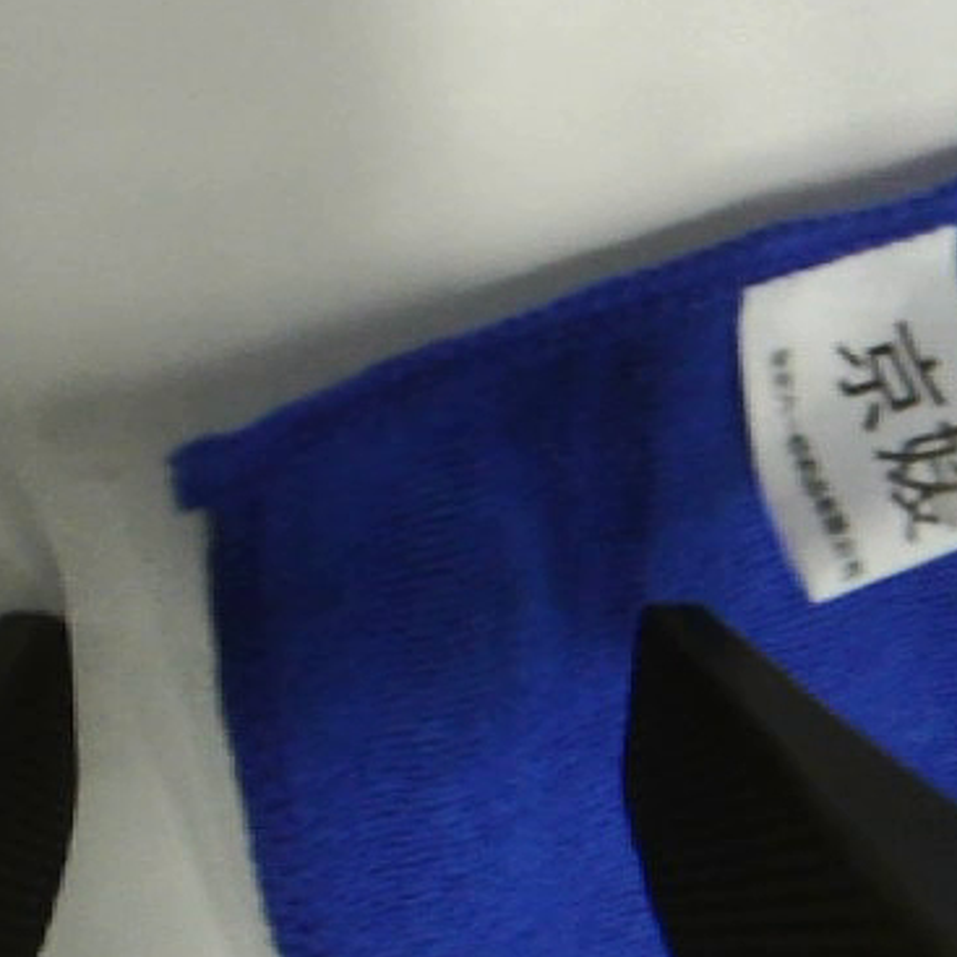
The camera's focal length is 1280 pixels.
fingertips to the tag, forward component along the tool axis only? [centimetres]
1.8 centimeters
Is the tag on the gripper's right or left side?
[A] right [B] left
[A]
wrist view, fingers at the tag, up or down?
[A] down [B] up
[B]
